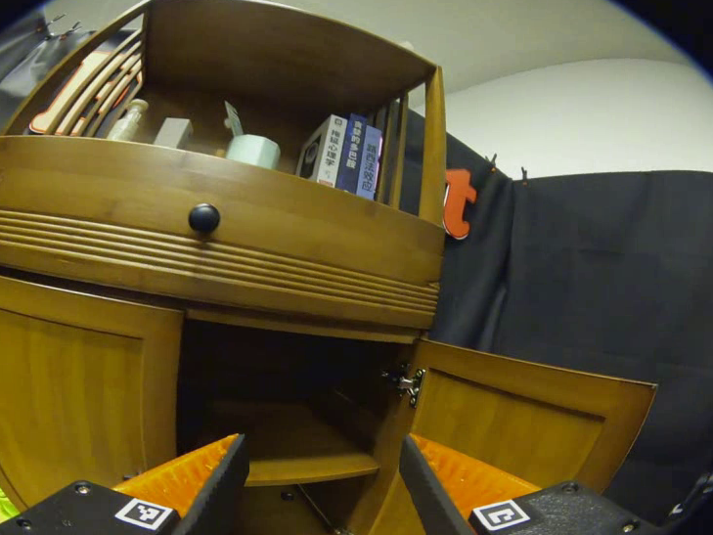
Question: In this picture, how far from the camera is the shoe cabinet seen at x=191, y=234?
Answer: The shoe cabinet seen at x=191, y=234 sits about 8.9 in away.

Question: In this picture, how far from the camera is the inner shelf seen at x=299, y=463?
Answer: The inner shelf seen at x=299, y=463 sits about 12.6 in away.

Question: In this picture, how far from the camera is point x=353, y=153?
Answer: Point x=353, y=153 sits about 20.9 in away.

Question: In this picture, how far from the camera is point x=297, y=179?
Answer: Point x=297, y=179 sits about 10.9 in away.

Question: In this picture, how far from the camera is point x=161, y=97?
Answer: Point x=161, y=97 sits about 19.3 in away.

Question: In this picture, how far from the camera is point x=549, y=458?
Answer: Point x=549, y=458 sits about 6.4 in away.

